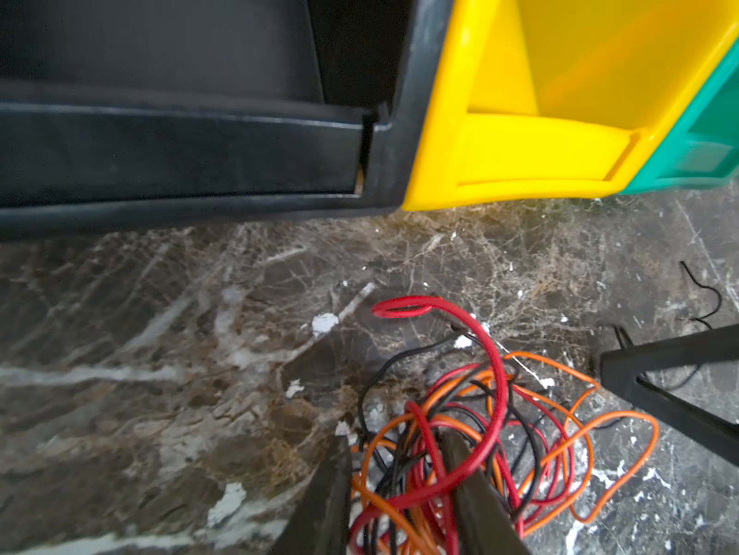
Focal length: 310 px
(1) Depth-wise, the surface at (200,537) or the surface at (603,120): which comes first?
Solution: The surface at (200,537)
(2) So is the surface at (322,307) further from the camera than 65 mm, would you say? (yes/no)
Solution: Yes
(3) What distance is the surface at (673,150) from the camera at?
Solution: 131 mm
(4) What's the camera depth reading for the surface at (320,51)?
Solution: 120 mm
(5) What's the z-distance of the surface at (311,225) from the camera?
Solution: 118 mm
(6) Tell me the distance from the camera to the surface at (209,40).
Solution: 108 mm
